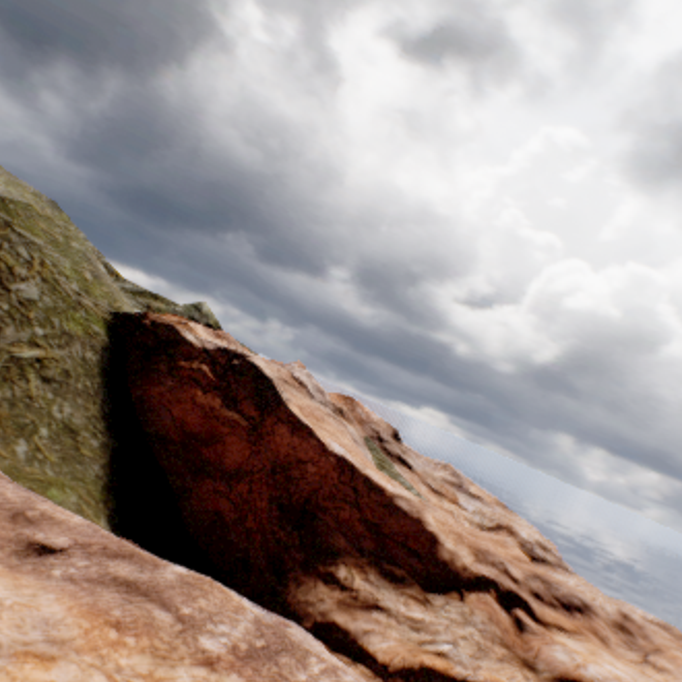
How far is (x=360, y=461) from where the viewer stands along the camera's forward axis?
35.0 metres

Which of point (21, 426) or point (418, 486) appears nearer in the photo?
point (21, 426)

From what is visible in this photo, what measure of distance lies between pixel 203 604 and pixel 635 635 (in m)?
31.0

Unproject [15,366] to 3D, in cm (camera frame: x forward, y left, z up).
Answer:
(3041, 1563, -137)

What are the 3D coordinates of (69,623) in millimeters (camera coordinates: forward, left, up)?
(16057, 7117, -7432)

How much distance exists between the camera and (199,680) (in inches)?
613

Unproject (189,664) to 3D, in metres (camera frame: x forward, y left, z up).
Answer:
(15.99, 3.93, -8.40)

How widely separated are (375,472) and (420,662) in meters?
10.3

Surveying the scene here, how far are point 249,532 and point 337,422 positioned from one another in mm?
15442

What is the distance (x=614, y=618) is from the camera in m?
39.3

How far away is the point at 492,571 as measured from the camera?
35.6 metres

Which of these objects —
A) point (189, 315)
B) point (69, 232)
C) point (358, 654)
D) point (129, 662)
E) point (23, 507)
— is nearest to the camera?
point (129, 662)

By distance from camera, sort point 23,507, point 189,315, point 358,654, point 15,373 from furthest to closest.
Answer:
point 189,315, point 15,373, point 358,654, point 23,507

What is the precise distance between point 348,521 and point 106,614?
17.9 meters

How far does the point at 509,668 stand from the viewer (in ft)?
100

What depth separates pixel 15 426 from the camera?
91.5ft

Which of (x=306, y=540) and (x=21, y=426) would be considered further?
(x=306, y=540)

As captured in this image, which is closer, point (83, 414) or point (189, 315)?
point (83, 414)

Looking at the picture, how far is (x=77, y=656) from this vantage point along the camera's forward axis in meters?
15.0

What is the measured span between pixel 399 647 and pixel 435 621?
144 inches

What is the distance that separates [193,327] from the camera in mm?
40683

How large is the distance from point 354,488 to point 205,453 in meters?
8.02

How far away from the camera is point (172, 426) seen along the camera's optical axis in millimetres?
34509
